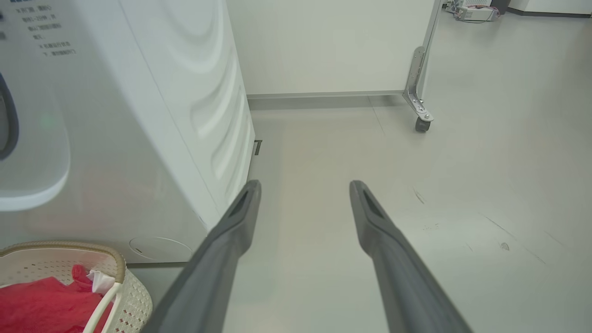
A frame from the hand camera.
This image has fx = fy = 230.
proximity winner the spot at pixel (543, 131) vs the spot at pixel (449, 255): The spot at pixel (449, 255)
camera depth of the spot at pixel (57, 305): 32.7 centimetres
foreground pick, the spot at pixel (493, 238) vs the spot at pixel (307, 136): The spot at pixel (493, 238)
